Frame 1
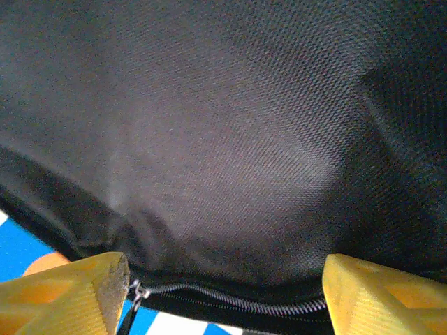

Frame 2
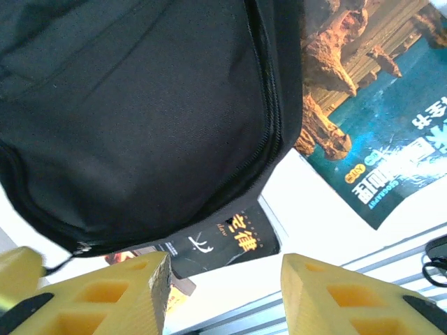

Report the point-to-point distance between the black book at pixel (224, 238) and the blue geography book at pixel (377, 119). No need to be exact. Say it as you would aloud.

Two hundred thirty-four millimetres.

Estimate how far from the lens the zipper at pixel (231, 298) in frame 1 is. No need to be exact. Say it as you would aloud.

One hundred seventeen millimetres.

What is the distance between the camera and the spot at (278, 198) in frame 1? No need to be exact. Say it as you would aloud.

Ninety-five millimetres.

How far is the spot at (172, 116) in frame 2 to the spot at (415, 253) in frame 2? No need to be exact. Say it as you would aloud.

Two hundred ninety-one millimetres.

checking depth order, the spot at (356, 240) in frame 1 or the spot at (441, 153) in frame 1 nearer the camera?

The spot at (441, 153) in frame 1.

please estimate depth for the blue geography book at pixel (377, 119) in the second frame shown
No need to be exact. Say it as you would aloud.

Two hundred fifty-one millimetres.

